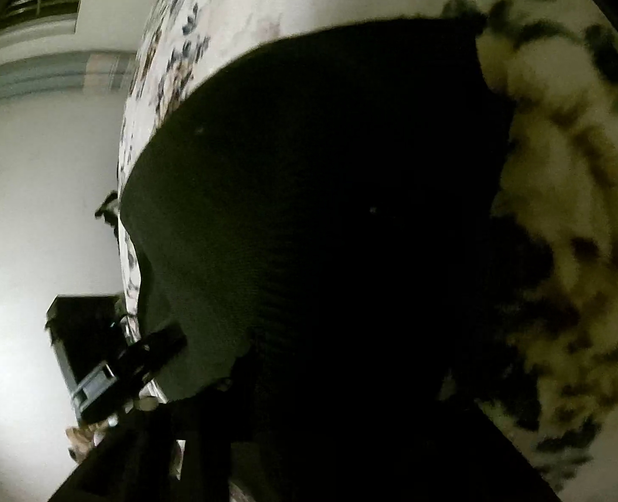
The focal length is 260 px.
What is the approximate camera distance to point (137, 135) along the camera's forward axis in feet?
1.38

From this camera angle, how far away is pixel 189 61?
0.746ft

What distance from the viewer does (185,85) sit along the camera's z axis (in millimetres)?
234

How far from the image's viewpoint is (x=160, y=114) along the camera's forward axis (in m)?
0.30

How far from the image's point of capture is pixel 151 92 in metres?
0.36

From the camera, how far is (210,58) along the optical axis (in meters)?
0.19

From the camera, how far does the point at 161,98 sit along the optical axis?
0.31 metres
